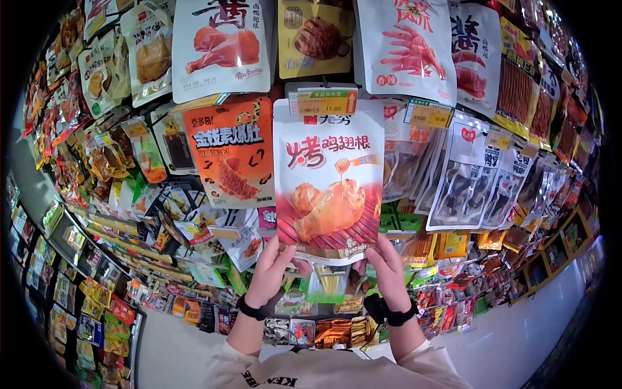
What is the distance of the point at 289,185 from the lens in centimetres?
28.4

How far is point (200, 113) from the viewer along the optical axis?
0.306 meters

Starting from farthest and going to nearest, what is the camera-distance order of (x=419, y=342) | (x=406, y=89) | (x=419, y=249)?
(x=419, y=249) → (x=419, y=342) → (x=406, y=89)

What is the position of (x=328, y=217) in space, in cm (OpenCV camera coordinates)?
(2.5, 3.6, 27.3)

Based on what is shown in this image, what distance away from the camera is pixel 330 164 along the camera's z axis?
276 millimetres

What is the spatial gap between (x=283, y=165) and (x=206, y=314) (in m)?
1.315

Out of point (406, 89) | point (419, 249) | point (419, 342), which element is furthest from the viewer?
point (419, 249)

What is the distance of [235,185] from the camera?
405 mm

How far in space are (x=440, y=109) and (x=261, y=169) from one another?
0.351 meters

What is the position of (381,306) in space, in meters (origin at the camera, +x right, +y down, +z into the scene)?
(0.134, 0.217, 0.310)

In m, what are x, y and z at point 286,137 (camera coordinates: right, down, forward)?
(-0.035, -0.079, 0.286)

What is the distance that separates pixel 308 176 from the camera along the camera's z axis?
0.278 m

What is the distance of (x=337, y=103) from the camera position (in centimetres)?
24.8

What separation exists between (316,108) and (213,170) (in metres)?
0.254

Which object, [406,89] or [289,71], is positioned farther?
[289,71]

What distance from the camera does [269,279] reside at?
0.273 meters

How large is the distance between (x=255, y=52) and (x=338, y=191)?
24.9 centimetres

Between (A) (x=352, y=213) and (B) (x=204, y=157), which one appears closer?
(A) (x=352, y=213)

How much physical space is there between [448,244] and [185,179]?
1.025 meters

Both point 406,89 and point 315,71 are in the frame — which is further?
point 315,71

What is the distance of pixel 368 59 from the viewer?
0.229 m

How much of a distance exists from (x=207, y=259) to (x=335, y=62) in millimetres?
822

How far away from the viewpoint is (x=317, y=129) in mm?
284
